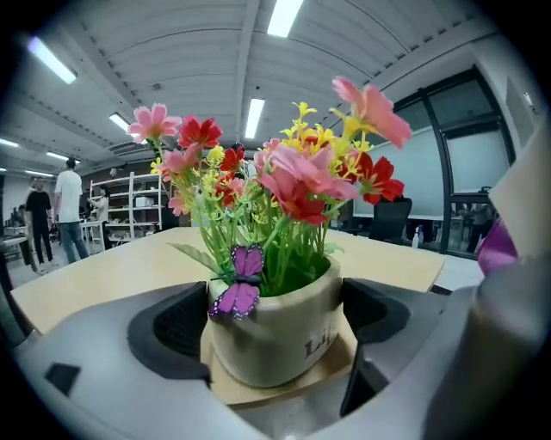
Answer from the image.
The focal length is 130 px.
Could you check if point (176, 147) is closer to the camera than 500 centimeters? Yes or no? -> yes
